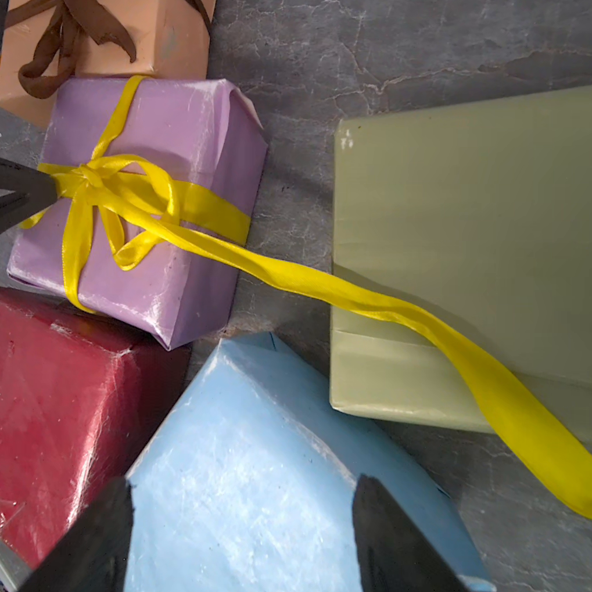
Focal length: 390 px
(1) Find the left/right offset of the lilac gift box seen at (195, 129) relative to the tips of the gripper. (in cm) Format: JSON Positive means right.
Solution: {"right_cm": -2.5}
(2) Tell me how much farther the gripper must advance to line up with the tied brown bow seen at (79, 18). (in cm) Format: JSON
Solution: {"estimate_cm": 25.7}
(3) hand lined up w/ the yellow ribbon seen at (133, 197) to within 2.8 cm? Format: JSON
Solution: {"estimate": false}
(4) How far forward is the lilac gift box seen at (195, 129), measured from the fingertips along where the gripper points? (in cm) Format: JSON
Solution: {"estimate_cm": 15.8}
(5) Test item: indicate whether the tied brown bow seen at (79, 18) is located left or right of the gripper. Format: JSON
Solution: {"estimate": "left"}
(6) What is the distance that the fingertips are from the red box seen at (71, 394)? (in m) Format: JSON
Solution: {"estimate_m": 0.166}
